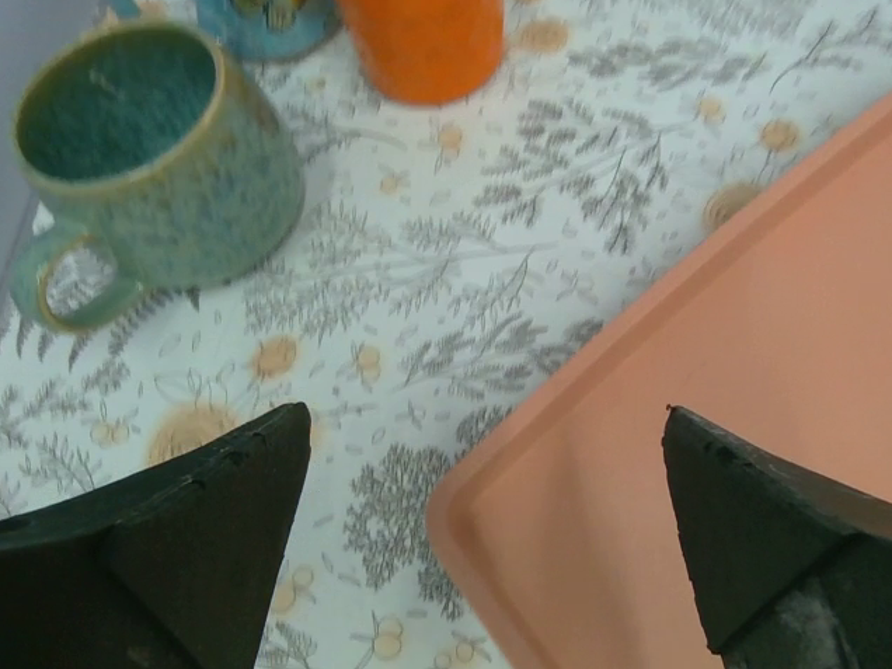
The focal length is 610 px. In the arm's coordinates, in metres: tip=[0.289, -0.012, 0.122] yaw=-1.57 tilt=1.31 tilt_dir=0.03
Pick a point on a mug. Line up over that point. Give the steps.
Mug: at (152, 138)
Where the gripper would land: (506, 490)
Offset right in the image: about -0.182 m
Offset up in the image: about 0.181 m
Image right, in the arm's axes = (cos(yaw), sin(yaw)) = (cos(-1.57), sin(-1.57)) = (0.001, -1.000)
Image up, in the arm's axes = (-sin(yaw), cos(yaw)) = (1.000, 0.001)
Move = offset right * image right + offset up * image up = -0.182 * (0.001, -1.000) + 0.181 * (1.000, 0.001) = (0.181, 0.182) m
Goal = tip + move = (0.289, -0.012) + (0.181, 0.182) = (0.470, 0.170) m
Length of the move = sqrt(0.181^2 + 0.182^2) = 0.257 m
Lined up to begin with (within 0.02 m)? 0.257 >= 0.02, so no
